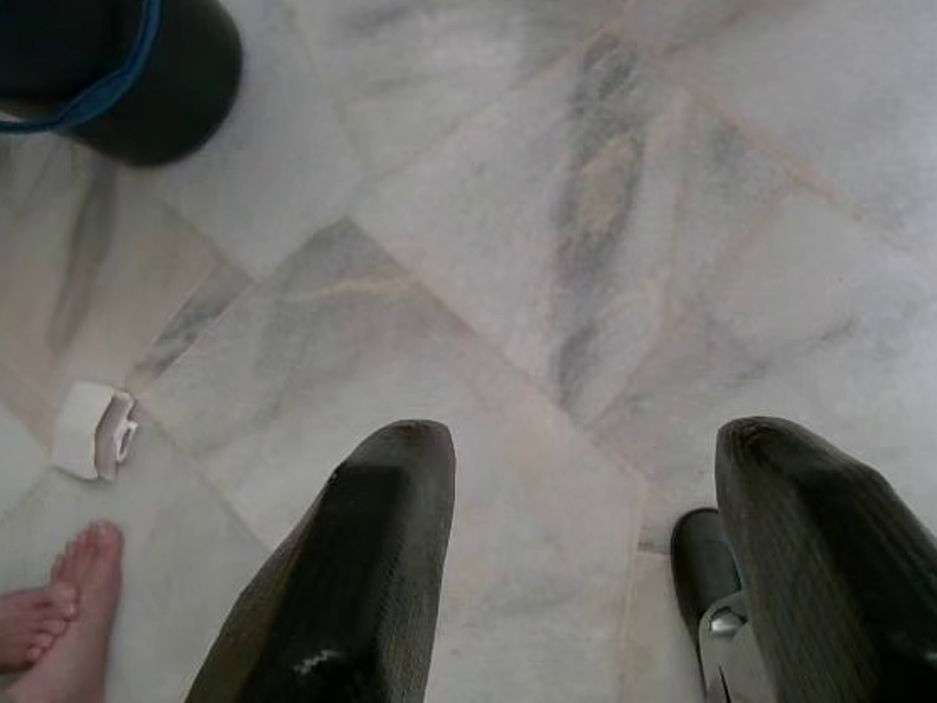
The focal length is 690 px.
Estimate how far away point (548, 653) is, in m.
0.661
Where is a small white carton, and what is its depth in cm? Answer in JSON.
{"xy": [96, 430], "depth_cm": 79.7}
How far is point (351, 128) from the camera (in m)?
0.780
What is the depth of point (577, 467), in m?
0.673
